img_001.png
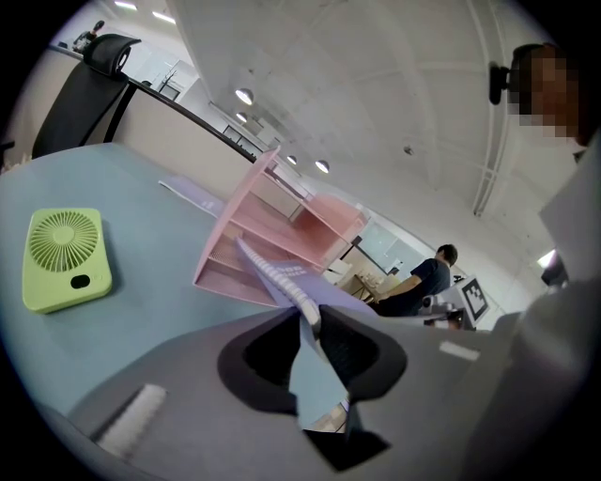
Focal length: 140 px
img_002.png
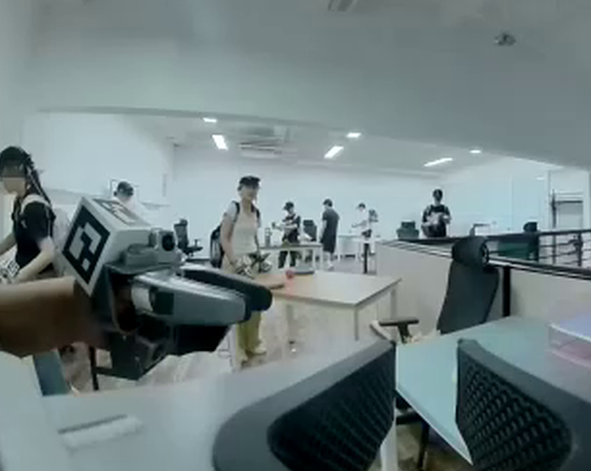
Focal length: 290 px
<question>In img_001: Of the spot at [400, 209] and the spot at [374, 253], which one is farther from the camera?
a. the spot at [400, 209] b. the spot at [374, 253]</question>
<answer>b</answer>
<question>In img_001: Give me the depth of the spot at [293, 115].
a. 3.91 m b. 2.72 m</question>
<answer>a</answer>
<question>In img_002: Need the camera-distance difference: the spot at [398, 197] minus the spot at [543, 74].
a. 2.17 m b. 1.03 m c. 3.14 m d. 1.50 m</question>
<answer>c</answer>
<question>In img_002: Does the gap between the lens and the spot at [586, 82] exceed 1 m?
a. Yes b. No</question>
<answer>a</answer>
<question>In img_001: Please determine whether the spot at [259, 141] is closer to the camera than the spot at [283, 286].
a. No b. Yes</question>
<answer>a</answer>
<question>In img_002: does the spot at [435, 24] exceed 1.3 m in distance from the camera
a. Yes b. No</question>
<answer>a</answer>
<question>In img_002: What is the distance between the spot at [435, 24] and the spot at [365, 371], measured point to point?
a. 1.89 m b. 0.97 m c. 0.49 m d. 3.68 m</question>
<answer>d</answer>
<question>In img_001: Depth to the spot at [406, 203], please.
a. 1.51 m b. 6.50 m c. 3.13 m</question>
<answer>c</answer>
